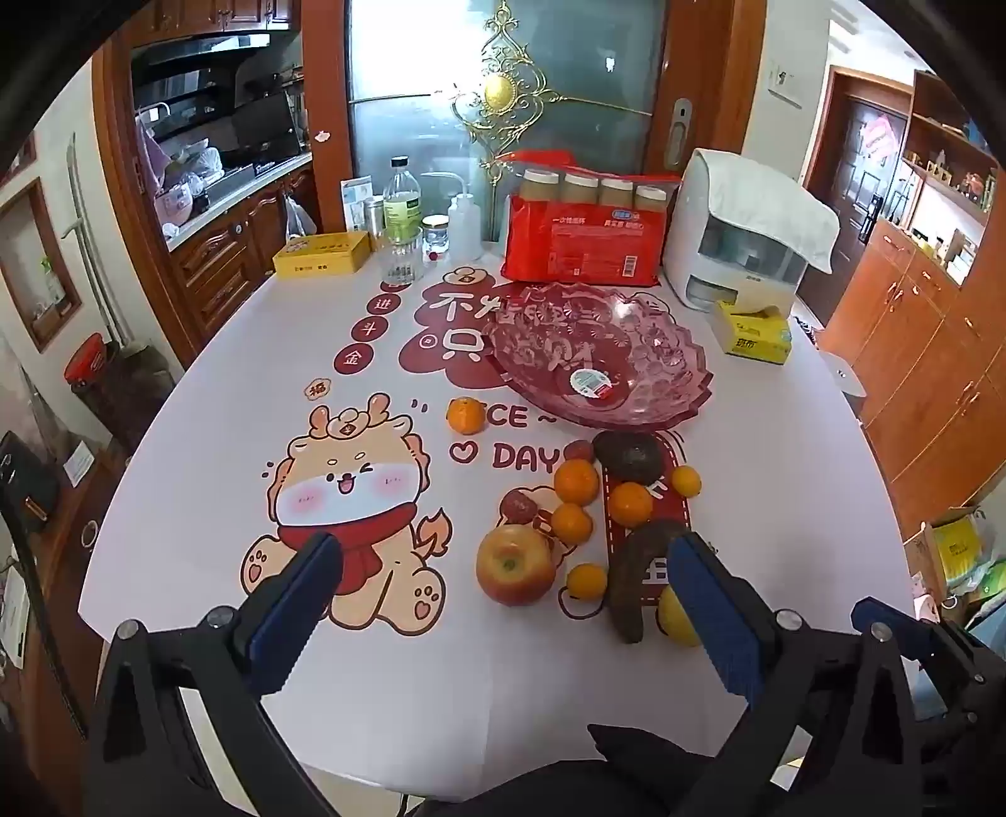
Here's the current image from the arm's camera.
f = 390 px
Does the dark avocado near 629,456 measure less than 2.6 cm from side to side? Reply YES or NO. NO
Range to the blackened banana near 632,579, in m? Around 0.300 m
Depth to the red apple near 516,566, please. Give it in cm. Around 28.4 cm
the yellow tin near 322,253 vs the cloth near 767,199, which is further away The yellow tin
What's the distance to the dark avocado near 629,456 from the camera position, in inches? Around 14.3 in
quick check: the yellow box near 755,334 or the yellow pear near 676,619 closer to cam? The yellow pear
